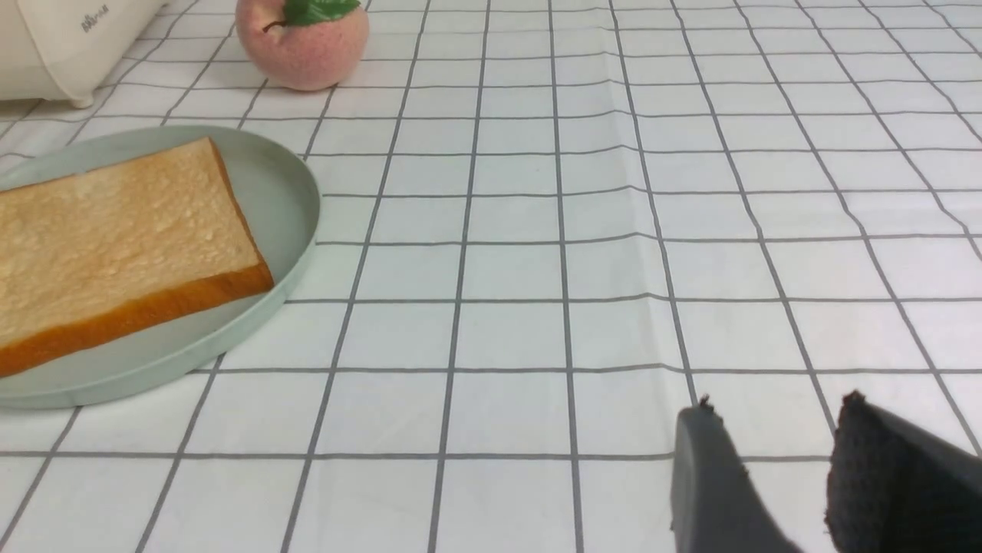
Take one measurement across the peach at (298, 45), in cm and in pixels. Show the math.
Real size ~ 7.6 cm
Edges: (242, 45), (365, 45)
Size in pixels = 365 - 242 = 123 px
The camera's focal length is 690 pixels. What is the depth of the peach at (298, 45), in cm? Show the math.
Distance from the camera = focal length * real size / size in pixels = 690 * 7.6 / 123 = 42.6 cm
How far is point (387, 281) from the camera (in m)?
0.322
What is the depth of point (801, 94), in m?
0.439
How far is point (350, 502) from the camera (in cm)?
24.0
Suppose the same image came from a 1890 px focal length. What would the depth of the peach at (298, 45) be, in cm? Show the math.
Distance from the camera = focal length * real size / size in pixels = 1890 * 7.6 / 123 = 116.8 cm
